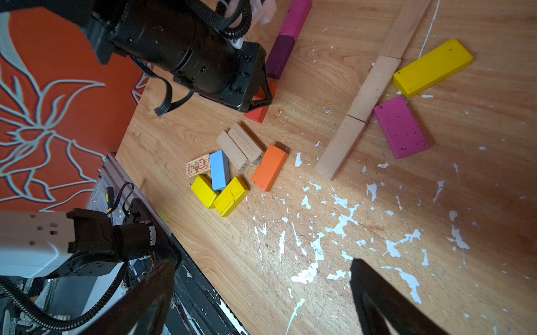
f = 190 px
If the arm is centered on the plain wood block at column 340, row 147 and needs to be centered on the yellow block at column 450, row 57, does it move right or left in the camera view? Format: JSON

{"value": "right"}

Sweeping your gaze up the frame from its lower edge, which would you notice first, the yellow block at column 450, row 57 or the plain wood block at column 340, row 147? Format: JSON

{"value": "the plain wood block"}

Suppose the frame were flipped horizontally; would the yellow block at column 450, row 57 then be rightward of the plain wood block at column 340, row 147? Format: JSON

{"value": "no"}

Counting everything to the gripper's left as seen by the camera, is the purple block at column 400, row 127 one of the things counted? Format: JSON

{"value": "no"}

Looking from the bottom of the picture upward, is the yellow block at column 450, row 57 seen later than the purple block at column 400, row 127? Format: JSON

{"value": "yes"}

